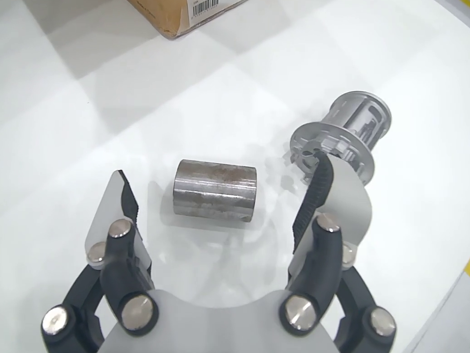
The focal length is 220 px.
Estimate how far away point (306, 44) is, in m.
0.224
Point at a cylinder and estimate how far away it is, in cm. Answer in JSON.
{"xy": [206, 189], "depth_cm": 13.0}
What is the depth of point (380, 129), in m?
0.148
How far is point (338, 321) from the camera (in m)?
0.142
